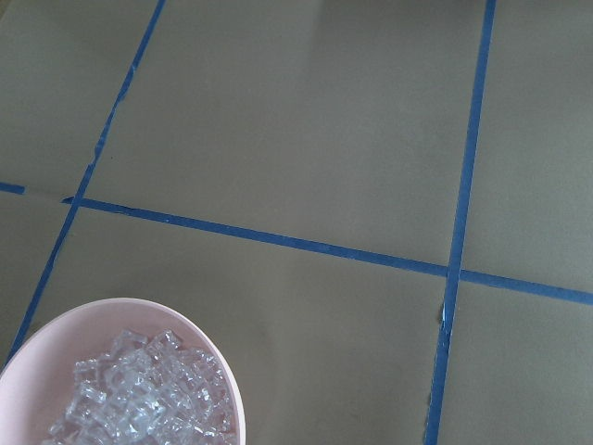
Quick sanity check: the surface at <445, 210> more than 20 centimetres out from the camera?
yes
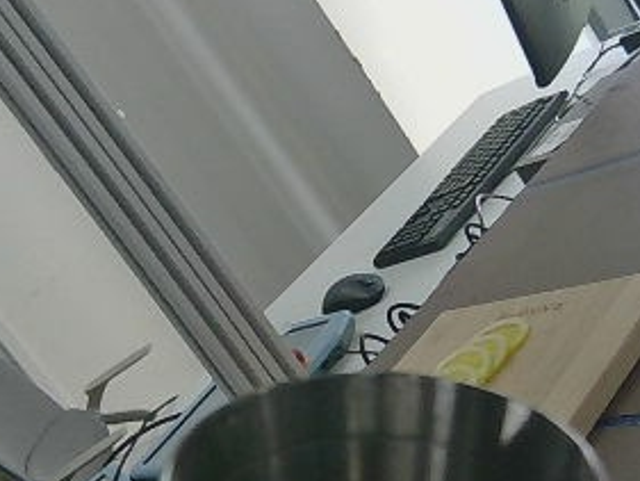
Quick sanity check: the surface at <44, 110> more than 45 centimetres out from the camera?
yes
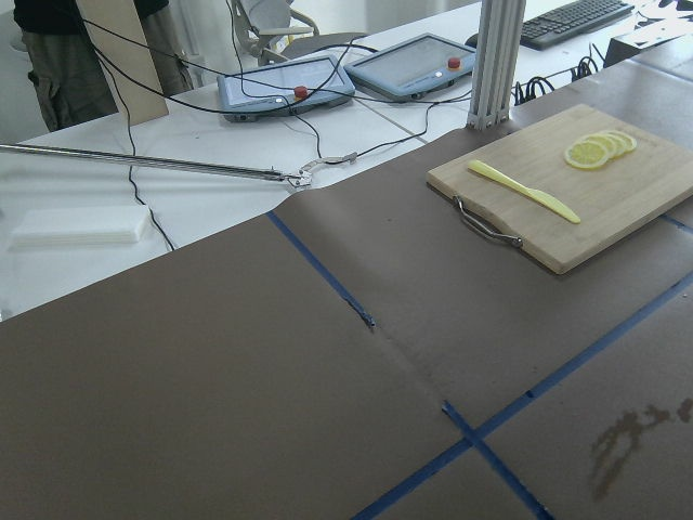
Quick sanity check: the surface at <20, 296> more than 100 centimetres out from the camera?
no
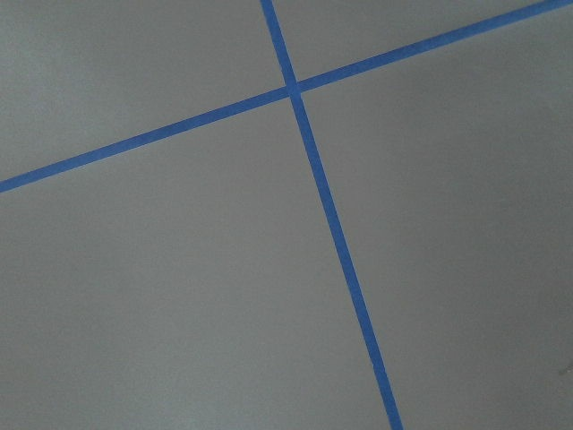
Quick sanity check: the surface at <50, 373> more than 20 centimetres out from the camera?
yes
